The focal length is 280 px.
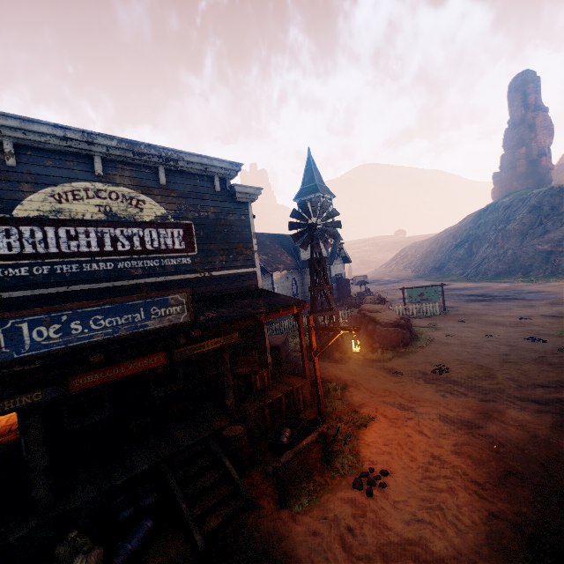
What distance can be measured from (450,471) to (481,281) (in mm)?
41832

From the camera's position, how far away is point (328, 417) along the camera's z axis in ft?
29.2

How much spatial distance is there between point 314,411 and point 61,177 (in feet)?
32.5

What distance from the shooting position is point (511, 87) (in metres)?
66.0

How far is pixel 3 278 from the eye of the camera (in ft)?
20.2

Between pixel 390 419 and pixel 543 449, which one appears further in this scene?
pixel 390 419

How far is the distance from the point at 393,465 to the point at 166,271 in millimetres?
7923

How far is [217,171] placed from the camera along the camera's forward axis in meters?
9.78

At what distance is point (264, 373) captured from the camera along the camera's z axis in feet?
30.6

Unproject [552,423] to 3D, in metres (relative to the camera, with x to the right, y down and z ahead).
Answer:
(7.14, 3.72, 7.43)

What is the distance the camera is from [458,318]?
65.5ft

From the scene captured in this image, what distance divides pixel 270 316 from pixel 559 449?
24.9 ft

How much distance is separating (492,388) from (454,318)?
458 inches

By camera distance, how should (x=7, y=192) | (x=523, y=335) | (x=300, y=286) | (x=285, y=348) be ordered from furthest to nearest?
(x=300, y=286) > (x=523, y=335) > (x=285, y=348) > (x=7, y=192)

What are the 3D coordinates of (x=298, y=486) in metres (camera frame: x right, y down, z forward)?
(0.36, 4.58, 6.31)

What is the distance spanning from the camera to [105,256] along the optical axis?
7508mm

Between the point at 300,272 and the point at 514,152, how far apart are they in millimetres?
66119

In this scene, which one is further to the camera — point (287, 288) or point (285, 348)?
point (287, 288)

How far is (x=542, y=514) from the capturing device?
502 cm

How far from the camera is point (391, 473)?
21.0 ft

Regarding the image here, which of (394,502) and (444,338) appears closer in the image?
(394,502)

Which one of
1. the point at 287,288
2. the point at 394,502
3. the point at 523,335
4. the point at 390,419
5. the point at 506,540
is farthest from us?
the point at 287,288

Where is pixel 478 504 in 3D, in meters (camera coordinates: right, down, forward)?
(3.72, 4.22, 5.35)
